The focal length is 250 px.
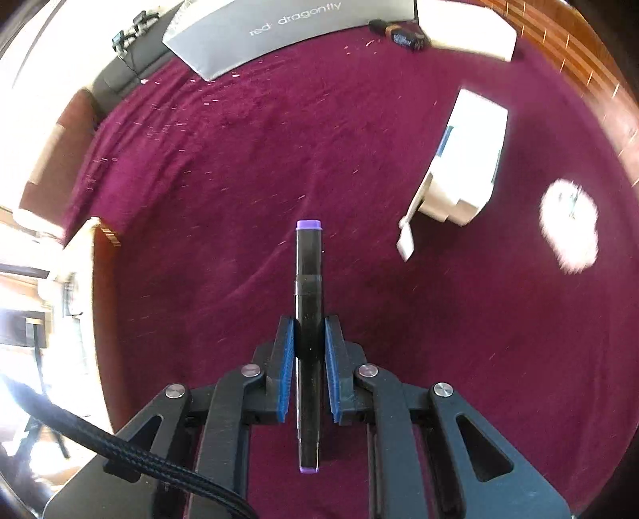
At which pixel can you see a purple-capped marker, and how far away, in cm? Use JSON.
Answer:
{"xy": [308, 280], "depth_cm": 11.4}

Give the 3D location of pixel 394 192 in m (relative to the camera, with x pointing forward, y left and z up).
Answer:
(0.142, -0.053, 0.043)

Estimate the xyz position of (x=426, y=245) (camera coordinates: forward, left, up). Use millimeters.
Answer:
(130, -67, 10)

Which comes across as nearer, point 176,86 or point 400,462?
point 400,462

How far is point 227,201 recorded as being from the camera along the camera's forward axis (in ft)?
0.597

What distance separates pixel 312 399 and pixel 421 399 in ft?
0.207

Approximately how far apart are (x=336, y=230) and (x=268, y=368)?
0.304ft

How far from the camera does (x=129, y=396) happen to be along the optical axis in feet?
0.549

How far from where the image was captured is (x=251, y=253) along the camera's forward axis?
165 millimetres

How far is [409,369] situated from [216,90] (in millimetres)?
338

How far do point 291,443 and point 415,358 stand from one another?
9.5 centimetres

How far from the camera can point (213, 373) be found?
0.509 feet

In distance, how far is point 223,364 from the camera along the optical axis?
6.07 inches

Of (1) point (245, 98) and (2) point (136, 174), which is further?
(2) point (136, 174)

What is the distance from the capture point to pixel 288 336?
0.103m

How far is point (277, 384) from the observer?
0.077 meters

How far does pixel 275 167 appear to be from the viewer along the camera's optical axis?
0.174 meters

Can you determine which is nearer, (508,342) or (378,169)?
(508,342)
